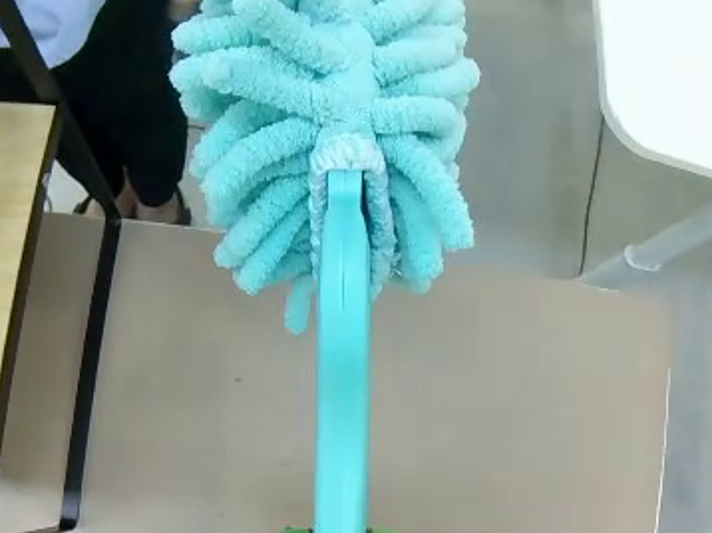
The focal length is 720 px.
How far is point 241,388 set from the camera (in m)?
0.442

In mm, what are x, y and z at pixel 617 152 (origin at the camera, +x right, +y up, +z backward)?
(599, 271, -1567)

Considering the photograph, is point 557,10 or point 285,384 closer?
point 285,384

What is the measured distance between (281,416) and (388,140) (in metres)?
0.332

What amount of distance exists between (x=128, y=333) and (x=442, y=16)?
1.149ft

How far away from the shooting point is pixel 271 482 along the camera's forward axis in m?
0.429

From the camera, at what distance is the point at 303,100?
0.426 feet

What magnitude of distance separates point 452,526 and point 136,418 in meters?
0.214

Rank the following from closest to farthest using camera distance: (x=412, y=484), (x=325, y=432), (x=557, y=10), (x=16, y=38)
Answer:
(x=325, y=432) < (x=16, y=38) < (x=412, y=484) < (x=557, y=10)

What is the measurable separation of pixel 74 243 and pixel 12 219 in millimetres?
167

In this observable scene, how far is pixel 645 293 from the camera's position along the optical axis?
1.486 m

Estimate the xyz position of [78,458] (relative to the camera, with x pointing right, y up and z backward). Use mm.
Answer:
(-173, -118, -412)

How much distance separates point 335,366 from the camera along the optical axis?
0.410ft

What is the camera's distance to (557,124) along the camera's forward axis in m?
1.560

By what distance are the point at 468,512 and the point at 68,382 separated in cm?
27.1

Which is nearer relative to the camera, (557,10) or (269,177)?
(269,177)

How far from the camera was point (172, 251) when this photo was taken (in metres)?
0.459

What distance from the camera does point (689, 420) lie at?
4.665 feet

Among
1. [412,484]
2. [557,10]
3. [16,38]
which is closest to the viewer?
[16,38]

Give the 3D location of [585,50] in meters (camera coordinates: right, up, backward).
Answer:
(0.554, 0.526, -1.626)

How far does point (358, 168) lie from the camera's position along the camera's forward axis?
129 mm

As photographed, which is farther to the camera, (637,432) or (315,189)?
(637,432)

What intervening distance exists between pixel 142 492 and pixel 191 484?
0.105ft
